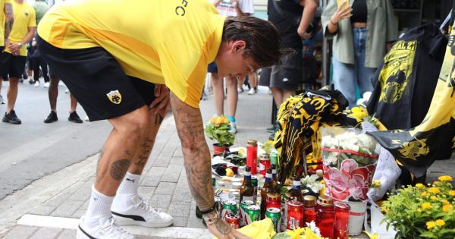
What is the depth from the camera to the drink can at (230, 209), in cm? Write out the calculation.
Opposite edges: (228, 199), (228, 214)
True size across the view ≈ 9.0 cm
Size in pixels = 214 − 199 = 15 px
Focal length ≈ 420 px
Distance from the camera = focal length × true size / size in pixels = 420 × 9.0 / 15 = 252.0 cm
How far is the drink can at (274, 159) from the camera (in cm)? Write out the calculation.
Opposite edges: (275, 149), (275, 169)
True size across the view ≈ 17.3 cm
Size in pixels = 169 − 149 = 20 px
Distance from the camera = focal length × true size / size in pixels = 420 × 17.3 / 20 = 363.3 cm
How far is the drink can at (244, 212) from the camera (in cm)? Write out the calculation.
Opposite edges: (246, 199), (245, 225)
True size across the view ≈ 15.4 cm
Size in pixels = √((246 − 245)² + (225 − 199)²) = 26 px
Distance from the camera = focal length × true size / size in pixels = 420 × 15.4 / 26 = 248.8 cm
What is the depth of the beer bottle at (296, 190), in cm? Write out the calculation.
Opposite edges: (297, 175), (296, 200)
True size across the view ≈ 15.2 cm
Size in pixels = √((297 − 296)² + (200 − 175)²) = 25 px
Distance from the camera = focal length × true size / size in pixels = 420 × 15.2 / 25 = 255.4 cm
